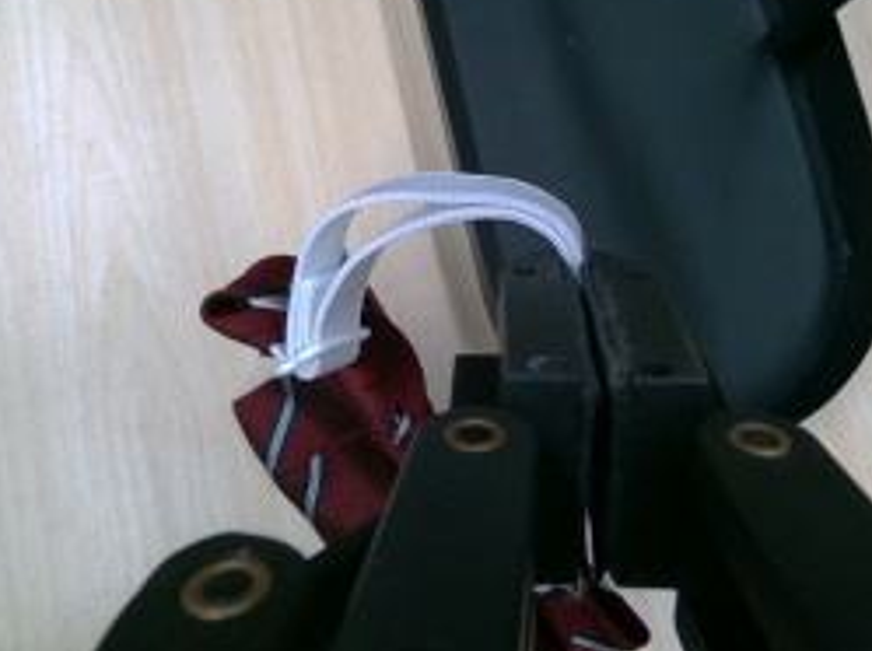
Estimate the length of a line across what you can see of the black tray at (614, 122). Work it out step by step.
Physical span ≈ 15.3 cm
Endpoints: (461, 161), (849, 64)
Span in pixels = sqrt((849 - 461)^2 + (161 - 64)^2) = 400 px
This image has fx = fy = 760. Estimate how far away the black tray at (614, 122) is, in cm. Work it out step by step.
Depth = focal length * physical span / span in pixels = 760 * 15.3 / 400 = 29.1 cm
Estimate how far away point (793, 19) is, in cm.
29.2
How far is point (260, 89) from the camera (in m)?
0.29
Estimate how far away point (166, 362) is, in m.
0.27
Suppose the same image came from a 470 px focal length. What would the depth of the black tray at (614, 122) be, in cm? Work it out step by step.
Depth = focal length * physical span / span in pixels = 470 * 15.3 / 400 = 18.0 cm
